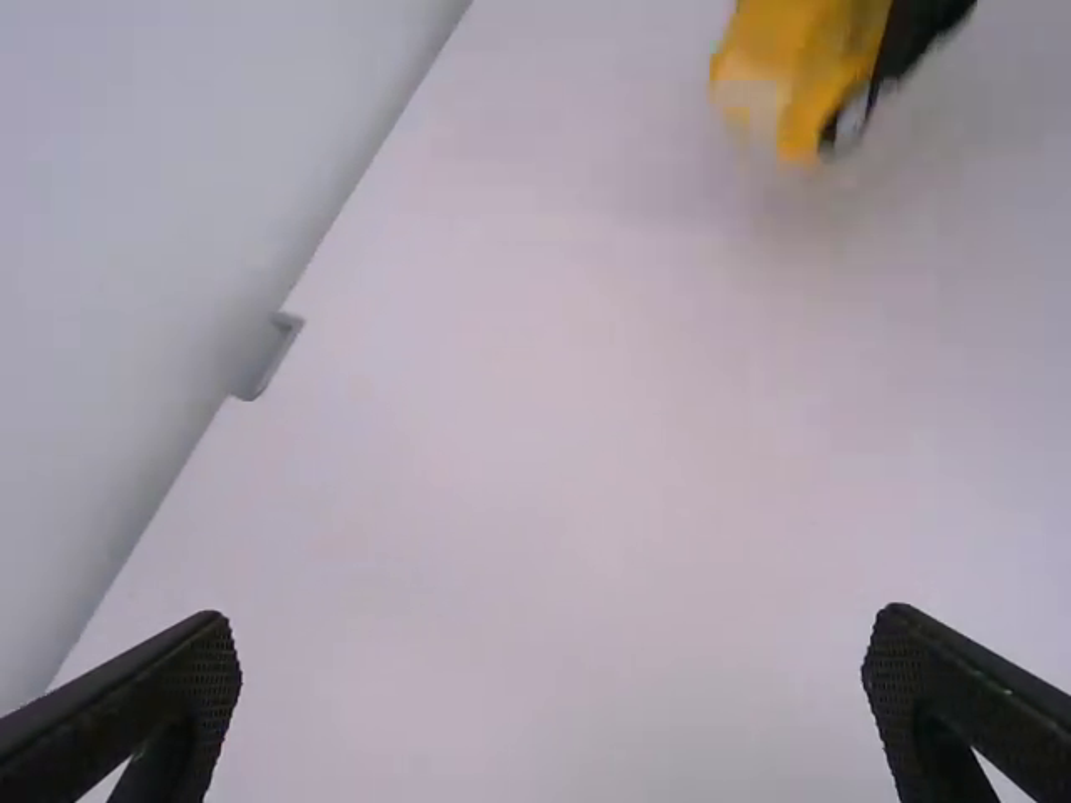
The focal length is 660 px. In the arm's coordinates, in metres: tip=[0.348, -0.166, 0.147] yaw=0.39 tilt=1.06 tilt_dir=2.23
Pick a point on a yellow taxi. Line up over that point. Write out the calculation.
Yellow taxi: pixel (809, 69)
Going straight down, the gripper lands at: (769, 737)
Error right in the image ≈ 0.068 m
Error up in the image ≈ 0.196 m
Image right, in the arm's axes = (cos(yaw), sin(yaw)) = (cos(0.39), sin(0.39)) = (0.925, 0.380)
Image up, in the arm's axes = (-sin(yaw), cos(yaw)) = (-0.380, 0.925)
Move = error right × image right + error up × image up = 0.068 × (0.925, 0.380) + 0.196 × (-0.380, 0.925) = (-0.012, 0.207) m
Target = tip + move = (0.348, -0.166) + (-0.012, 0.207) = (0.336, 0.041) m
Distance to move = √((-0.012)² + 0.207²) = 0.207 m
Already lined up (within 0.02 m)? 0.207 ≥ 0.02, so no
